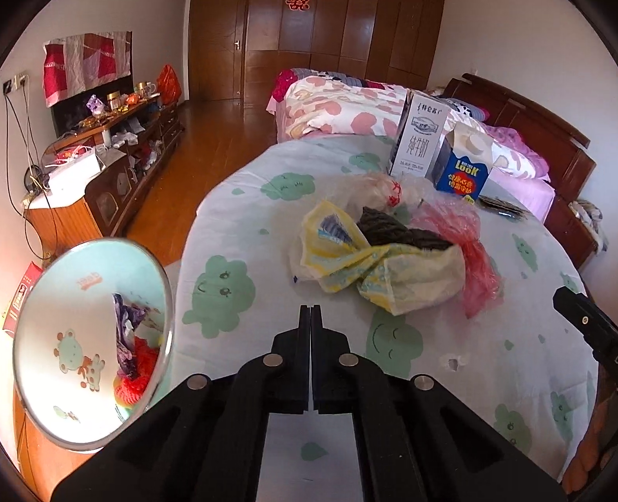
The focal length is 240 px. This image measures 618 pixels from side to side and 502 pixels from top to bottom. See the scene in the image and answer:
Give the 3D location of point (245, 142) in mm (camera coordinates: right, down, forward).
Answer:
(-533, -907, 1832)

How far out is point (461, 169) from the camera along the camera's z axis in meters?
0.288

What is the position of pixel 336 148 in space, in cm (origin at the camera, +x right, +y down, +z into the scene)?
(4.2, -15.9, 35.1)

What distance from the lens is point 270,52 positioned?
228.9 centimetres

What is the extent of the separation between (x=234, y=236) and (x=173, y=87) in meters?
1.967

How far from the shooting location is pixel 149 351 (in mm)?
272

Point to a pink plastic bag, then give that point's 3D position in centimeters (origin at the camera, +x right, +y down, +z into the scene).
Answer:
[466, 247], at (12.1, -0.3, 15.8)

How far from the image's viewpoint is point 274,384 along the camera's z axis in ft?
0.226

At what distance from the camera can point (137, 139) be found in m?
0.994

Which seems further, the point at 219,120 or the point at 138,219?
the point at 219,120

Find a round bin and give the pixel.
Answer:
[93, 341]

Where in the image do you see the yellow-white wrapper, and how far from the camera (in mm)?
(372,266), 159 mm

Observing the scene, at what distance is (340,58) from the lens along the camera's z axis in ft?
7.939

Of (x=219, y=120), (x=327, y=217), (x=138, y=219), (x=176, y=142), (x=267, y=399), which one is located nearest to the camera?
(x=267, y=399)

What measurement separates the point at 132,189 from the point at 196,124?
1576 millimetres

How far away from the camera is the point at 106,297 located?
0.752 feet

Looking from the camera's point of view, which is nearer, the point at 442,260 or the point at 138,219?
the point at 442,260

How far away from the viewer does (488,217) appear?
0.289m

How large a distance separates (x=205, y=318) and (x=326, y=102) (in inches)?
36.38

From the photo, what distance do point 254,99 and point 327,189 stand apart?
10.799ft
